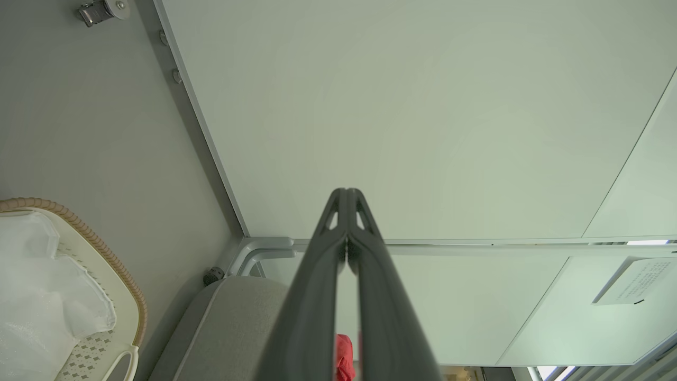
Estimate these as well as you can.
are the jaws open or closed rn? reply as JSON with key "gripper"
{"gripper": "closed"}
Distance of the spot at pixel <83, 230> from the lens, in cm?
Looks like 32.7 centimetres.
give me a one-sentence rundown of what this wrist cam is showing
A dark gripper points into an office-like area with pale panels, a grey padded chair, a bit of something red, and a cream basket with a white plastic liner on the grey floor.
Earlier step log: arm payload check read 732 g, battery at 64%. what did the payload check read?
732 g
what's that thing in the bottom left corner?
a cream basket with a white plastic liner
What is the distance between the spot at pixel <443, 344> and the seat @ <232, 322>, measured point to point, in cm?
Approximately 113.9 centimetres.
